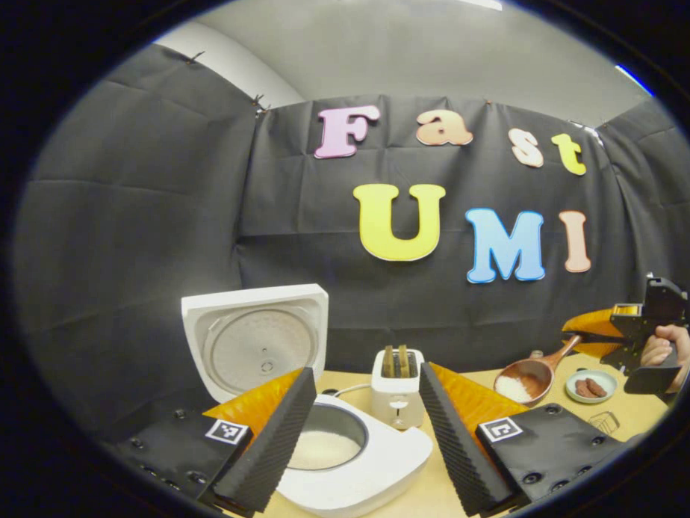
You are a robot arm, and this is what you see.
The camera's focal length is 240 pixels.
Q: how far away is the spot at pixel (304, 138) from the spot at pixel (485, 205)
(in millimetres) Roughly is fine. Don't use digits.
A: eight hundred forty-seven millimetres
Q: what is distance of the spot at pixel (320, 234) to the camera
(in millimetres) Roughly is fine. Don't use digits.
A: nine hundred fifteen millimetres
Q: Range to the spot at pixel (334, 351) (millimetres)? Roughly is fine. Don't use digits.
A: eight hundred ninety-three millimetres
Q: Let me know the depth of the spot at pixel (304, 138). (in millimetres) Roughly is fine. Don't use digits.
A: nine hundred forty-eight millimetres
Q: How far is the spot at pixel (348, 93) from me, looking through this camera (millimetres)? Roughly is fine. Don't use digits.
A: two thousand forty-eight millimetres
